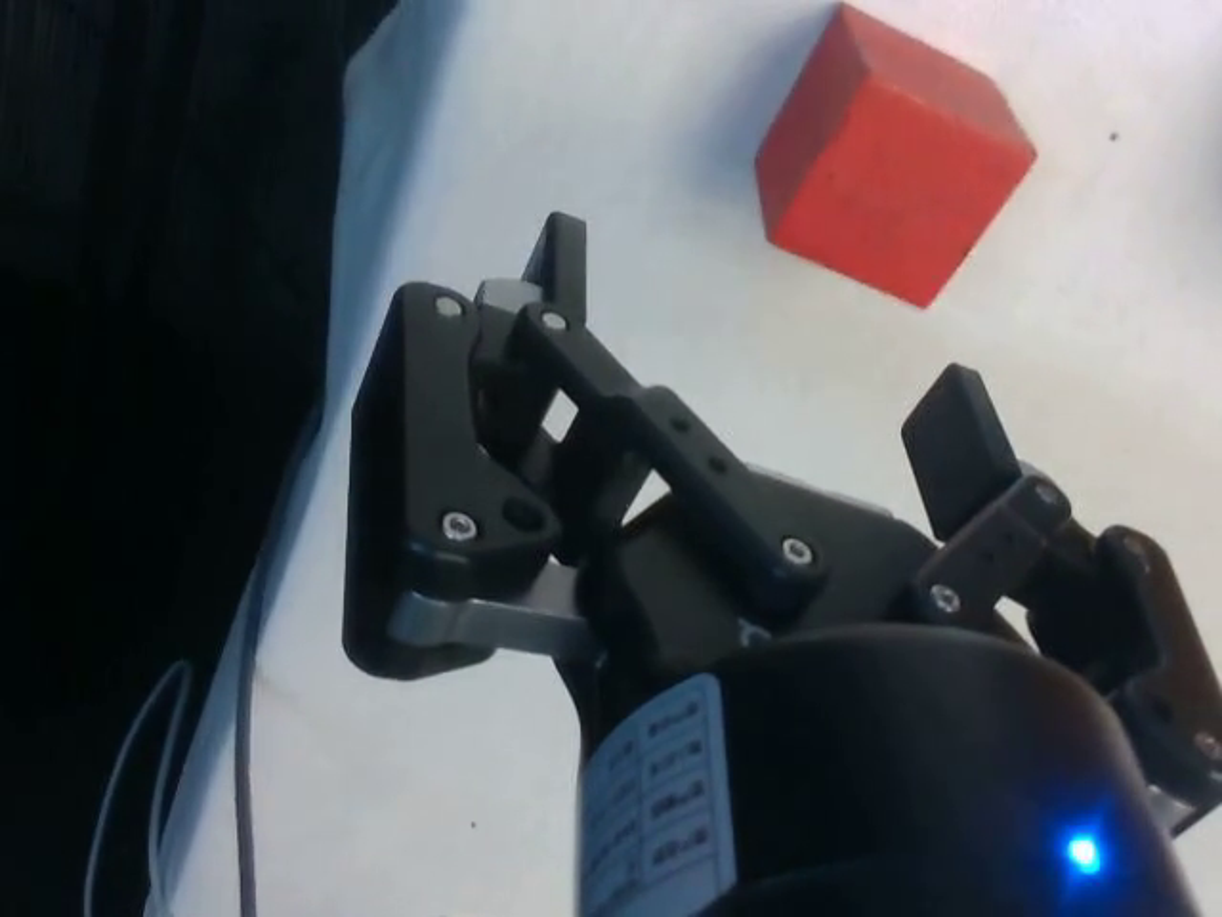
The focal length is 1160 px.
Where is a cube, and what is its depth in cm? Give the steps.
Location: (898, 151)
Edge pixels: (836, 267), (948, 56)
Apparent size = sqrt((948 - 836)^2 + (267 - 56)^2) = 239 px
True size: about 6.5 cm
Distance = focal length * true size / apparent size = 1160 * 6.5 / 239 = 31.5 cm
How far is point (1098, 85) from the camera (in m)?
0.326
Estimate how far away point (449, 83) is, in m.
0.332
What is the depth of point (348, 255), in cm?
39.6
